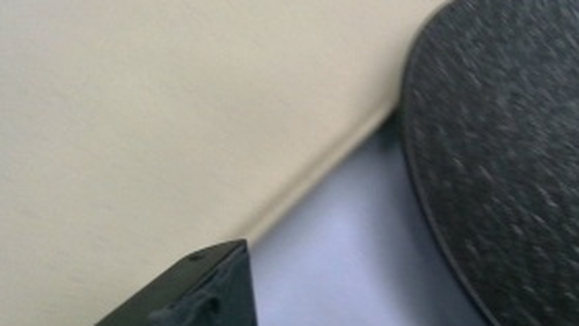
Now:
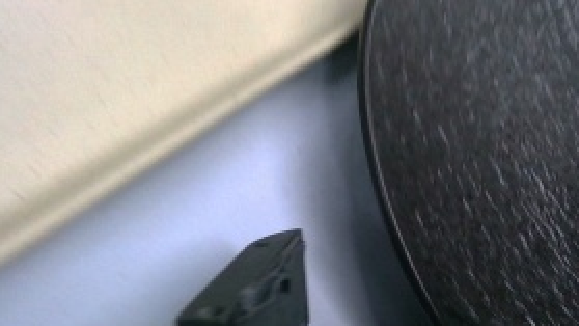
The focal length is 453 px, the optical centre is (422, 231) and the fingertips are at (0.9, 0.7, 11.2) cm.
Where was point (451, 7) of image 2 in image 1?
[475, 64]
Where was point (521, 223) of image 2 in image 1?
[577, 237]
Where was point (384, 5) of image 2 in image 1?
[414, 79]
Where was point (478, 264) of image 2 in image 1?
[536, 280]
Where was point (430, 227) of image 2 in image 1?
[483, 252]
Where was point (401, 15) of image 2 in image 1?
[430, 83]
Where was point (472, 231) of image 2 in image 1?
[527, 251]
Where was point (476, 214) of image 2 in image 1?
[528, 236]
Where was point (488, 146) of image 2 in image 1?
[532, 175]
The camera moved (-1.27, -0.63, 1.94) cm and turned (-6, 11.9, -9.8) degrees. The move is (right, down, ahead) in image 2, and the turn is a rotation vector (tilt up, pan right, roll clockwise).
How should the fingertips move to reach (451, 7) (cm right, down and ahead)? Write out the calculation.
Same point in image 1: (475, 64)
Lens distortion: small
Without the rotation = (475, 64) rotated by (6, -11.9, 9.8) degrees = (414, 14)
Disparity in x = 414 - 451 = -37 px
Pixels from centre = 414 - 422 = -8 px
Depth = (focal length * move right - pixels from centre * move ahead) / disparity = (453 * (-1.27) - (-8) * 1.94) / (-37) = (-575.31 - (-15.52)) / (-37) = -559.79 / (-37) = 15.1 cm
Right of the camera = (x - centre x) * depth / focal length = (451 - 422) * 15.1 / 453 = 1.0 cm
Down from the camera = (y - centre y) * depth / focal length = (7 - 231) * 15.1 / 453 = -7.5 cm
Offset = (right, down, depth) - fingertips = (1.0, -7.5, 15.1) - (0.9, 0.7, 11.2) = (0.1, -8.2, 3.9) cm
Would the fingertips close on that exact spot? no
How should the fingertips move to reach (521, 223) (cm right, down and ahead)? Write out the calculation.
Same point in image 1: (577, 237)
Lens distortion: small
Without the rotation = (577, 237) rotated by (6, -11.9, 9.8) degrees = (479, 208)
Disparity in x = 479 - 521 = -42 px
Pixels from centre = 479 - 422 = 57 px
Depth = (focal length * move right - pixels from centre * move ahead) / disparity = (453 * (-1.27) - 57 * 1.94) / (-42) = (-575.31 - 110.58) / (-42) = -685.89 / (-42) = 16.3 cm
Right of the camera = (x - centre x) * depth / focal length = (521 - 422) * 16.3 / 453 = 3.6 cm
Down from the camera = (y - centre y) * depth / focal length = (223 - 231) * 16.3 / 453 = -0.3 cm
Offset = (right, down, depth) - fingertips = (3.6, -0.3, 16.3) - (0.9, 0.7, 11.2) = (2.7, -1.0, 5.1) cm
Would the fingertips close on that exact spot? no
